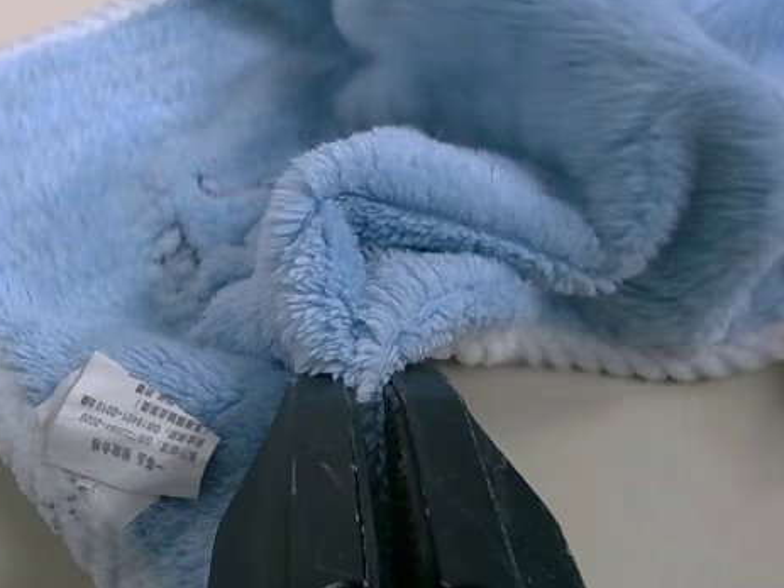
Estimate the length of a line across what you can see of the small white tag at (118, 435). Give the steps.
Real size ≈ 2.5 cm
Edges: (63, 382), (183, 497)
Size in the image = √((183 - 63)² + (497 - 382)²) = 166 px
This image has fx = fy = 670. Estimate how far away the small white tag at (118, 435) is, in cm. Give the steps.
Depth = focal length · real size / size in the image = 670 · 2.5 / 166 = 10.1 cm
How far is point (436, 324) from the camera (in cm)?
9.4
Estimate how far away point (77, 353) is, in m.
0.106
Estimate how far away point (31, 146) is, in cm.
14.1
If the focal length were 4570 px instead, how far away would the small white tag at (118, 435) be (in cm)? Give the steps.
Depth = focal length · real size / size in the image = 4570 · 2.5 / 166 = 68.8 cm
